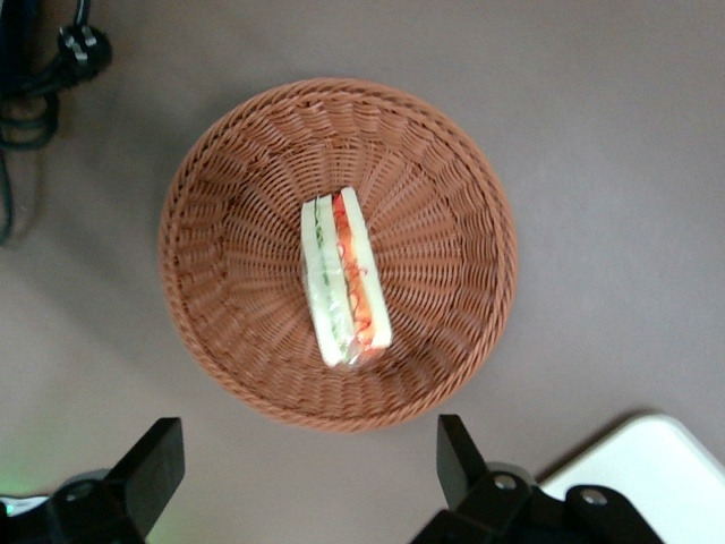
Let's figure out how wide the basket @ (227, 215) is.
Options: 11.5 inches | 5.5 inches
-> 11.5 inches
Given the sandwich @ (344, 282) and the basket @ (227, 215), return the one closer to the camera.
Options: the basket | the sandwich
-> the sandwich
